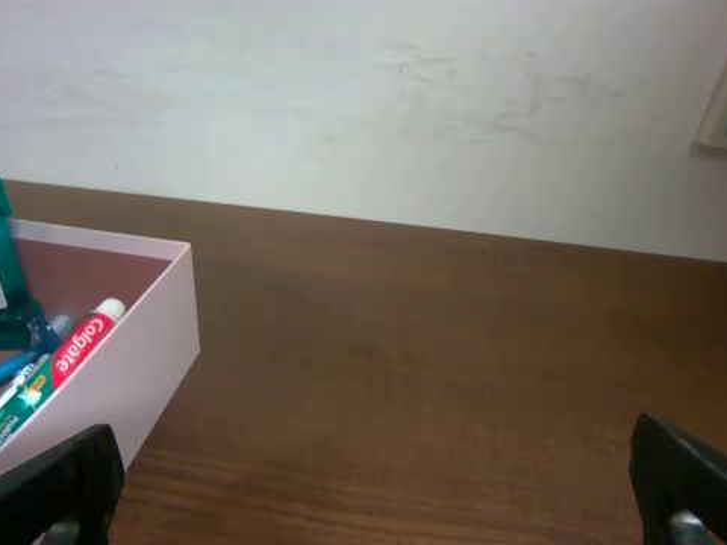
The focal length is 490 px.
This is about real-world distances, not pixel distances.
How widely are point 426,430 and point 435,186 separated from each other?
1.129 ft

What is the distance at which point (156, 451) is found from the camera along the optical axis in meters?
0.29

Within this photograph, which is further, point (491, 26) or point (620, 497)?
point (491, 26)

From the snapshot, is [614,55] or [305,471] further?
[614,55]

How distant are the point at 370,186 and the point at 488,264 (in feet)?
0.56

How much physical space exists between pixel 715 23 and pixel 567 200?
22.1 cm

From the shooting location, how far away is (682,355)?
1.430 feet

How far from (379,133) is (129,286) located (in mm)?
338

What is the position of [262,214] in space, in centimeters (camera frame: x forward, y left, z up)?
(60.7, 12.5, 7.2)

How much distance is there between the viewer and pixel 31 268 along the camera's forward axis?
0.35 m

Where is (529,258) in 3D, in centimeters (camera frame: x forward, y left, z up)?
(57.6, -19.3, 1.7)

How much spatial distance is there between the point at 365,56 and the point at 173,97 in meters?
0.23

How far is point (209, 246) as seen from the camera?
1.711 feet

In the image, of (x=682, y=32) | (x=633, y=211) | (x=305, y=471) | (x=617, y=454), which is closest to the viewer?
(x=305, y=471)

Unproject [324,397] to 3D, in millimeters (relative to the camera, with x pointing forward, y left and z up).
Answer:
(345, 27, -88)

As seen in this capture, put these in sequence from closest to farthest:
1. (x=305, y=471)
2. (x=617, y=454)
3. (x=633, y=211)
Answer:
1. (x=305, y=471)
2. (x=617, y=454)
3. (x=633, y=211)

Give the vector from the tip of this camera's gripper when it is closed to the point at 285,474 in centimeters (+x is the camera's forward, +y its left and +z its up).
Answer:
(19.1, 4.4, -8.3)

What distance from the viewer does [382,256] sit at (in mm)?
541

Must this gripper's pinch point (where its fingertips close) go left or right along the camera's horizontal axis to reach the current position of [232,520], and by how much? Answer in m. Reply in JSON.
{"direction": "left", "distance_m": 0.068}

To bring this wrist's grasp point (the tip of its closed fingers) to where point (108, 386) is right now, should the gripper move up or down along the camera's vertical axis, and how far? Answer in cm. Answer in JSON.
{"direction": "down", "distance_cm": 2.3}

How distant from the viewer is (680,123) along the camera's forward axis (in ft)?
1.78

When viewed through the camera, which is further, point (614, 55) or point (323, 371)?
point (614, 55)

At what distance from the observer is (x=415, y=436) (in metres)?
0.32

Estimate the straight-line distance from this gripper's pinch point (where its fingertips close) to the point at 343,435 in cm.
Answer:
23.3

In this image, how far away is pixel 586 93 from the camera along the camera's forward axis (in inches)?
21.07

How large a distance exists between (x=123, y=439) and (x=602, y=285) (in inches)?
18.88

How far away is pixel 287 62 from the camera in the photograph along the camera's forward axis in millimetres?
541
